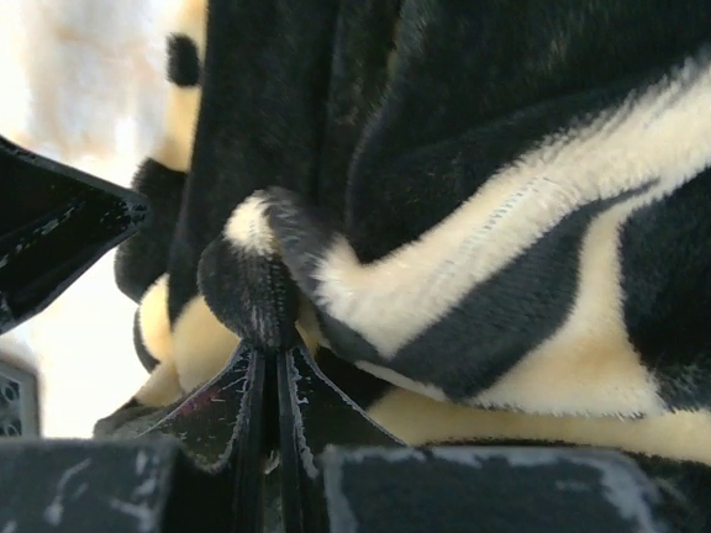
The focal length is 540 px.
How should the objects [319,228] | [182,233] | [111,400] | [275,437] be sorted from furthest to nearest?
[111,400]
[182,233]
[319,228]
[275,437]

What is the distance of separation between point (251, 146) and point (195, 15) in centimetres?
8.0

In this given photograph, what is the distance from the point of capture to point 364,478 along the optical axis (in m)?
0.03

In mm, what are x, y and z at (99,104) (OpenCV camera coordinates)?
(-136, -86, 268)

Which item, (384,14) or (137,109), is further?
(137,109)

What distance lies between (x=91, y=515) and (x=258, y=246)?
0.10m

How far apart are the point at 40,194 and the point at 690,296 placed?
192mm

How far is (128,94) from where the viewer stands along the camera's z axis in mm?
261

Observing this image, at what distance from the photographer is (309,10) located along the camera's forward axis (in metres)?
0.20

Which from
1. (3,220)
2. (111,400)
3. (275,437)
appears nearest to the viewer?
(275,437)

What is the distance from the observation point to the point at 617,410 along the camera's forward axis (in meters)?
0.13

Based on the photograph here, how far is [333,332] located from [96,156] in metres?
0.21

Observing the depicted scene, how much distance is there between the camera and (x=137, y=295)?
0.885 ft

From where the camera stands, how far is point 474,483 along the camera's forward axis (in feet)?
0.11

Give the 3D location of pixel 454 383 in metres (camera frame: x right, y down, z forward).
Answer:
(0.024, 0.029, 0.135)

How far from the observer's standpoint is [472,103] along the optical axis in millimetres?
149

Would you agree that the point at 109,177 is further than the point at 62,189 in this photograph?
Yes

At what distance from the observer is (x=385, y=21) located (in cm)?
18.6

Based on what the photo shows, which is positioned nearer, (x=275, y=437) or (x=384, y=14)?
(x=275, y=437)

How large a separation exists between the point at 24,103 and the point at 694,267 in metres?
0.32

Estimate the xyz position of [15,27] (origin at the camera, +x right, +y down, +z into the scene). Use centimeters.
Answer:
(-19.0, -13.4, 27.5)

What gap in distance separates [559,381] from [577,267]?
0.03m

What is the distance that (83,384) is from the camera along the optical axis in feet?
1.06
